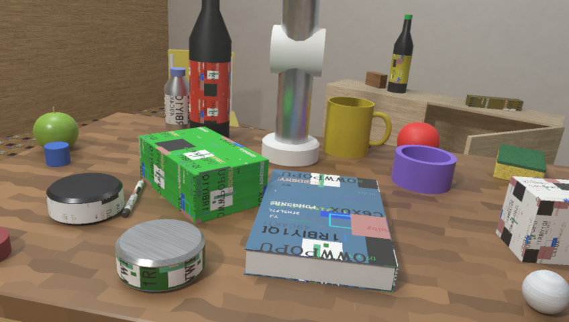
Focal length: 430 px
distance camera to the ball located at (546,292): 39cm
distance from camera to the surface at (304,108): 71cm
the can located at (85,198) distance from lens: 49cm
